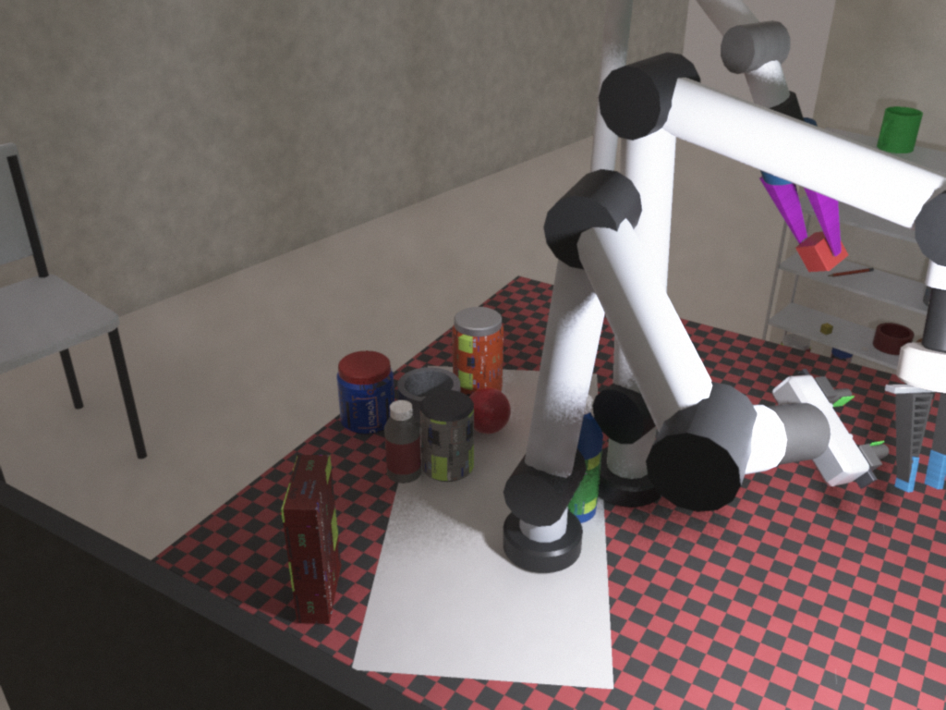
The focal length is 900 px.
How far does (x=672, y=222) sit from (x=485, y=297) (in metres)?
1.147

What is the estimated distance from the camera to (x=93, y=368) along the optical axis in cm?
306.3

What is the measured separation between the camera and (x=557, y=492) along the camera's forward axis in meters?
1.039

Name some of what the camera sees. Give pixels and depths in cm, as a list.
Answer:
- box (312, 538): 97.2 cm
- ball (490, 410): 131.5 cm

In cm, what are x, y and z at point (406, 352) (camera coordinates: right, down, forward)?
(-23.1, -0.8, 315.4)

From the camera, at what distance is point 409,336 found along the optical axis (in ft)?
10.656

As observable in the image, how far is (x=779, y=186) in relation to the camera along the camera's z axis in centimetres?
117.5

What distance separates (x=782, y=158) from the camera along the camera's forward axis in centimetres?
93.0

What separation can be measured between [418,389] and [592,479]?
380 millimetres

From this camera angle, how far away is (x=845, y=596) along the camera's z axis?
42.39 inches

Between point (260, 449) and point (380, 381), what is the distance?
1.463m

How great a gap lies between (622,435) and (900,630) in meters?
0.387

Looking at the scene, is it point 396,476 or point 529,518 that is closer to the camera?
point 529,518

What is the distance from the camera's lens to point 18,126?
286.7 cm

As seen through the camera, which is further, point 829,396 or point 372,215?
point 372,215

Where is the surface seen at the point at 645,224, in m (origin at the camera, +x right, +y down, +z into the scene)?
(0.197, -0.150, 1.035)

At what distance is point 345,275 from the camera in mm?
3675

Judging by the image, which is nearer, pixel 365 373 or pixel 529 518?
pixel 529 518
